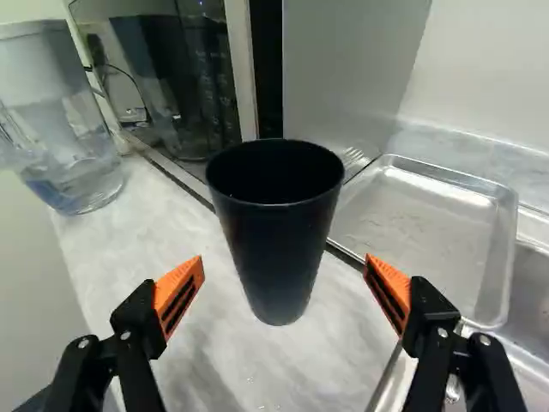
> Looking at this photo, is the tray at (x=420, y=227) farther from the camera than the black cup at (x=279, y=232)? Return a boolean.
true
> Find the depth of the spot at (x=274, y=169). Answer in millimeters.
174 millimeters from the camera.
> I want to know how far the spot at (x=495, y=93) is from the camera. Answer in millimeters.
It's 340 millimeters away.
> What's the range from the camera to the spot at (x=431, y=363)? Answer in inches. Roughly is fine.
Approximately 3 inches.
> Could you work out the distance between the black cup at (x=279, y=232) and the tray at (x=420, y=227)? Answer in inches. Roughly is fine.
My estimate is 12 inches.
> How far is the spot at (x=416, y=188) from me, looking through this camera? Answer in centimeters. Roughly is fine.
Its depth is about 40 centimeters.
